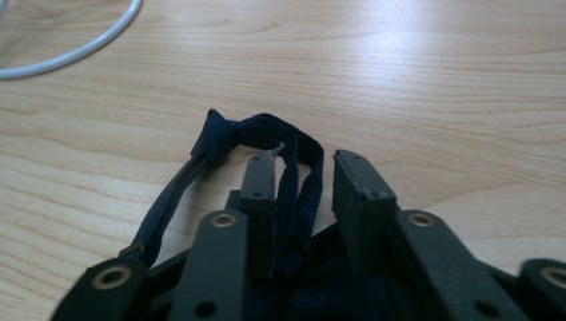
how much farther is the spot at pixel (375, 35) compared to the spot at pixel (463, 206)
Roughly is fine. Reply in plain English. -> Depth-wise, the spot at pixel (375, 35) exceeds the spot at pixel (463, 206) by 6 centimetres.
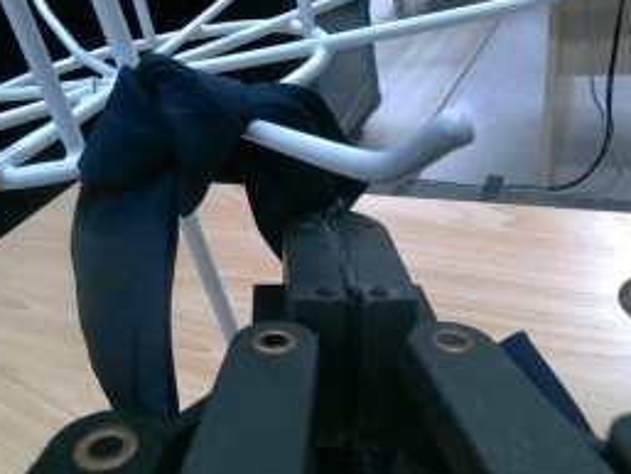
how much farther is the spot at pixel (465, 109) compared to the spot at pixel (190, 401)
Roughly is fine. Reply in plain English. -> Depth-wise, the spot at pixel (465, 109) exceeds the spot at pixel (190, 401) by 172 centimetres.
